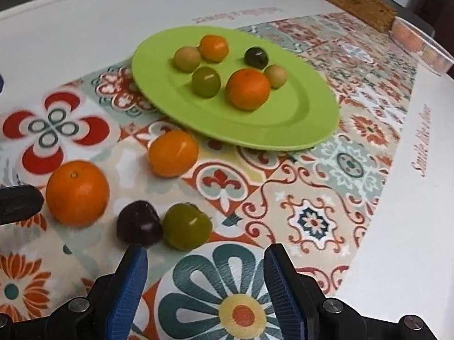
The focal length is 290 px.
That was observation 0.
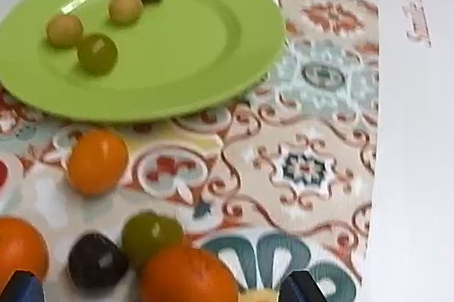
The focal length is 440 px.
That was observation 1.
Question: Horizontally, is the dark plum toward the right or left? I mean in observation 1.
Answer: left

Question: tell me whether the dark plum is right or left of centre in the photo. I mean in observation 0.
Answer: left

